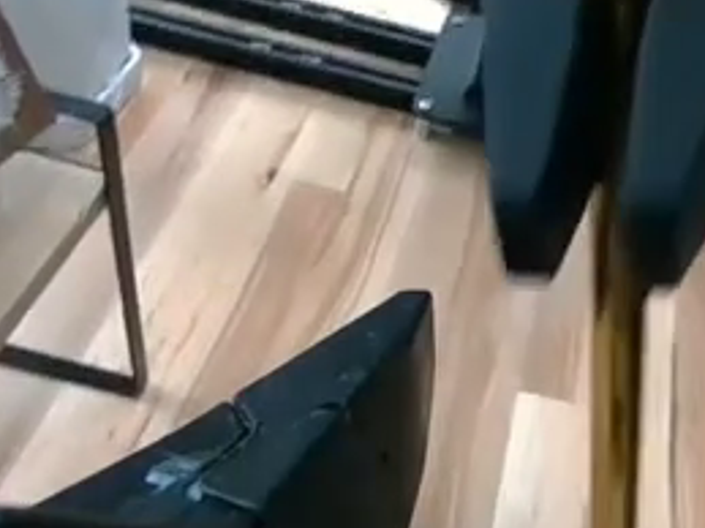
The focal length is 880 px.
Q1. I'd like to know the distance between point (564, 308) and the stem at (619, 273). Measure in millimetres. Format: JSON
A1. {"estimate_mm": 473}

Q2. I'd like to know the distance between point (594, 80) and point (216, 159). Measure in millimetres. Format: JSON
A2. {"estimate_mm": 534}

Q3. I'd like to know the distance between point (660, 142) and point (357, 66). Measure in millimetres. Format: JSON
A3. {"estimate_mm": 594}

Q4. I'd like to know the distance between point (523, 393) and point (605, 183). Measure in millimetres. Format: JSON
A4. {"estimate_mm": 432}

